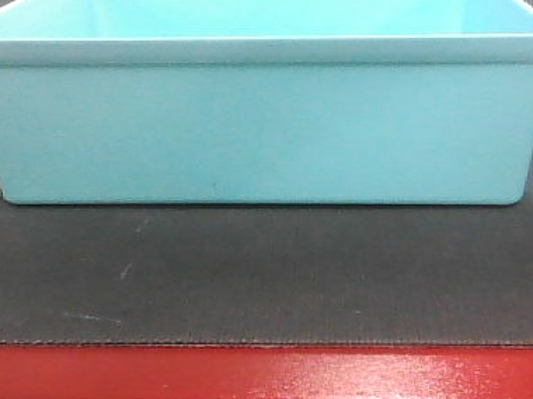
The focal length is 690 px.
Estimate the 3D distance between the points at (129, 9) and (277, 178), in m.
0.271
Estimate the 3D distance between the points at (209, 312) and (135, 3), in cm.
35.1
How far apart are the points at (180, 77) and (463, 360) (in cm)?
19.8
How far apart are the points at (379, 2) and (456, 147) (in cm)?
23.5
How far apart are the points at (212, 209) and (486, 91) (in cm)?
16.4
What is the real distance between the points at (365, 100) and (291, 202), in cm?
7.3
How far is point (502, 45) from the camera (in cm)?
34.6
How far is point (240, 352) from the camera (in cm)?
28.5
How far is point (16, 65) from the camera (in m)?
0.359
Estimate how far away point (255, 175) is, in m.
0.388
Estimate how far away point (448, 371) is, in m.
0.273
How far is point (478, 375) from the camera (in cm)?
27.0
